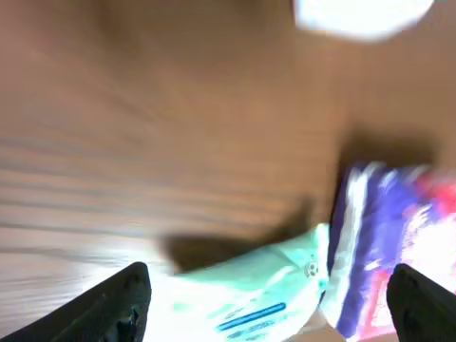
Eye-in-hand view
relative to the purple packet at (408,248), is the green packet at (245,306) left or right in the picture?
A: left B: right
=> A: left
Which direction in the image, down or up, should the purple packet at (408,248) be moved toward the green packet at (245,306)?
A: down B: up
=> A: down
